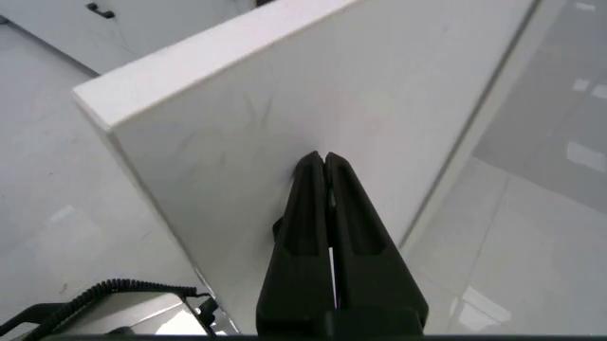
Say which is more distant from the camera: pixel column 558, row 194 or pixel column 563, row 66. pixel column 558, row 194
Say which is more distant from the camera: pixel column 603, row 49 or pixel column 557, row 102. pixel column 557, row 102
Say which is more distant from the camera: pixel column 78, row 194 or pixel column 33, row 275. pixel column 78, row 194
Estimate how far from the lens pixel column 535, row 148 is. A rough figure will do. 97cm
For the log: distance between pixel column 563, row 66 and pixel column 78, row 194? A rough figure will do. 144cm
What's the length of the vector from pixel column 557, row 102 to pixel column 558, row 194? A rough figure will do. 29cm
